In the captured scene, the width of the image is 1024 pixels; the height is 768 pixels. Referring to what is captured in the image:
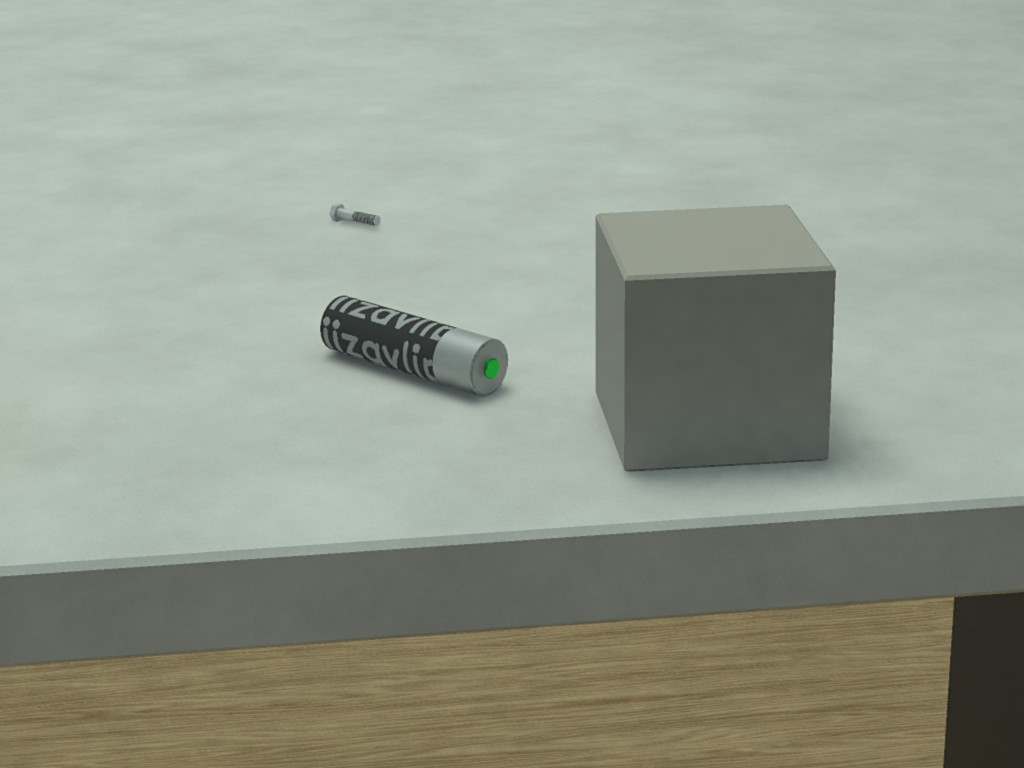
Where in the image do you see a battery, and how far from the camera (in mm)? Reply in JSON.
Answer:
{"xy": [414, 345], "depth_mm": 706}

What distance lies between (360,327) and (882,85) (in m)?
0.410

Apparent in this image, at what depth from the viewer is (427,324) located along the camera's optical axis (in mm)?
709

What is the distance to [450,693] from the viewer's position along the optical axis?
2.427 meters

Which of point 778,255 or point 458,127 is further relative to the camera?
point 458,127

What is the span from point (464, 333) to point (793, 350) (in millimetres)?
114

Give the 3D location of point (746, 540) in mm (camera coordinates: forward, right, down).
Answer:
(620, 64, 43)

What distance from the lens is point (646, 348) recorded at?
63.2 centimetres

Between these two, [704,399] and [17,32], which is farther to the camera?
[17,32]

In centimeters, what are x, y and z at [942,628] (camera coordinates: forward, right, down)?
(254.6, 48.4, 27.5)

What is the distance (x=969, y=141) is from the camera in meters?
0.957

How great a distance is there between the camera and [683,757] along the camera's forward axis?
2.300 m

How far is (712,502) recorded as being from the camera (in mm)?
627

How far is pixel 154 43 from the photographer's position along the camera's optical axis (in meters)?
1.145

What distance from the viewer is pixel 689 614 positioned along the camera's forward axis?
0.627 m

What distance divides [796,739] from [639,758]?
0.166m

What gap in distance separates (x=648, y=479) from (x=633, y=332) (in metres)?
0.043
